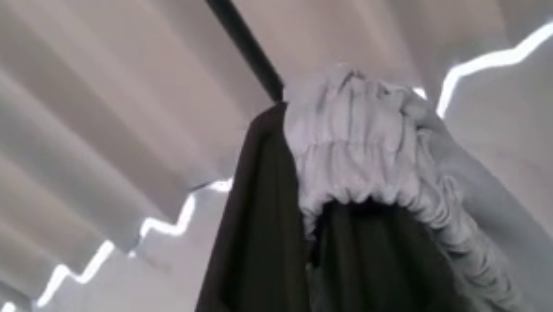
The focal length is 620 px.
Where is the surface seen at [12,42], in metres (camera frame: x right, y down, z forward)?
(-0.575, -0.247, 1.302)

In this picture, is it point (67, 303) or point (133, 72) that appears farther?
point (67, 303)

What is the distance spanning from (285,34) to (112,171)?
0.57m

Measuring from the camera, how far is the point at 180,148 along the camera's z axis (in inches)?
63.27

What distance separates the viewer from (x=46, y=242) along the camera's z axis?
1.72 meters

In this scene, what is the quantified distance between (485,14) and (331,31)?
0.37 m

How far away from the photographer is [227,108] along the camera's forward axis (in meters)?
1.53

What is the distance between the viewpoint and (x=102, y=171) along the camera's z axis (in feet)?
5.21

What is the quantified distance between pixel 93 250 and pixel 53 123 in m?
0.48

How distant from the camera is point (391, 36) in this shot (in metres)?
1.47

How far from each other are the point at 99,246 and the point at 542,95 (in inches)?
49.19

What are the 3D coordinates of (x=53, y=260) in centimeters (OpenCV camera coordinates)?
(-65.2, 30.2, 177.7)

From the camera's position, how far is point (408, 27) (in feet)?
4.81

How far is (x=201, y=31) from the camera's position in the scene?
136.9cm

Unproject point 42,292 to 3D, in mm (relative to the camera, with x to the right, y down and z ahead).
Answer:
(-708, 410, 1836)

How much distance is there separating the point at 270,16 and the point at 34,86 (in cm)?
56.5

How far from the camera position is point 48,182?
156.5cm

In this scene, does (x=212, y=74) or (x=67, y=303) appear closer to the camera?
(x=212, y=74)

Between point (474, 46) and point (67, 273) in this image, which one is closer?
point (474, 46)

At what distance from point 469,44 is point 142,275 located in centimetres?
105.9

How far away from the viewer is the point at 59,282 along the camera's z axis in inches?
72.33
